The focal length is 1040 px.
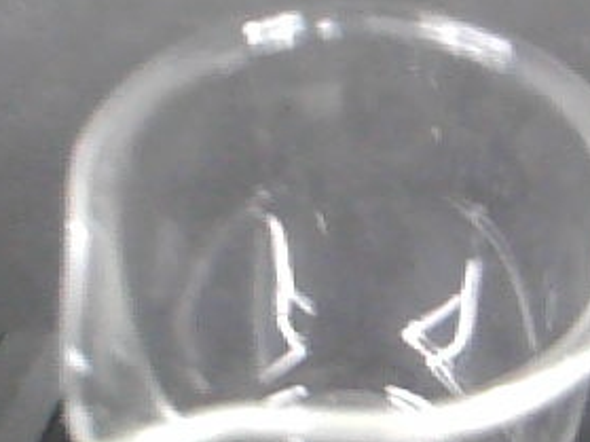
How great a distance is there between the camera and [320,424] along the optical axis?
10.4cm

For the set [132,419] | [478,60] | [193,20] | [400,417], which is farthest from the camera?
[193,20]

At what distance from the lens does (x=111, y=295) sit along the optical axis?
0.462 ft

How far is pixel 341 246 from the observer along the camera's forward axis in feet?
0.526

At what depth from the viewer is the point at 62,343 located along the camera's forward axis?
107mm

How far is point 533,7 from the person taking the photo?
206 millimetres

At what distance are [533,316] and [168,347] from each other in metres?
0.048

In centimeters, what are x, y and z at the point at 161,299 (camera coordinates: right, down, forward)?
(-1.7, 1.0, 13.7)

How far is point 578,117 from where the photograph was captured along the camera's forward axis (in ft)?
0.588

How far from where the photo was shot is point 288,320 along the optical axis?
154mm

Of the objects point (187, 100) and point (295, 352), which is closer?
point (187, 100)

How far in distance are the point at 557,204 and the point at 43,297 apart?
0.076 m

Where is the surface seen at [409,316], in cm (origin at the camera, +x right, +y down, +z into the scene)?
(1.7, 1.4, 15.5)

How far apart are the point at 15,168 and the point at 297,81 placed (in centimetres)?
6.4

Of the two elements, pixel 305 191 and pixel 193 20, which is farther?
pixel 193 20

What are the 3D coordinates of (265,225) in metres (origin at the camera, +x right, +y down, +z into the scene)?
(-0.004, 0.001, 0.150)

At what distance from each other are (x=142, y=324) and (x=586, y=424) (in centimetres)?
6.0

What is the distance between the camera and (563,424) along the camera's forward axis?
4.78 inches

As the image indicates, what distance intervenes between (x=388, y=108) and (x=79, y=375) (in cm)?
5.6

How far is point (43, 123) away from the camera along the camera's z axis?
185mm

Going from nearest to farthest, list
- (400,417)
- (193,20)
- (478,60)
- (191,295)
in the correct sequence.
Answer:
(400,417), (191,295), (478,60), (193,20)

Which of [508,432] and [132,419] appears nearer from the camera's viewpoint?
[508,432]

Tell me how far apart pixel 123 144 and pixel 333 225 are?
0.041 meters
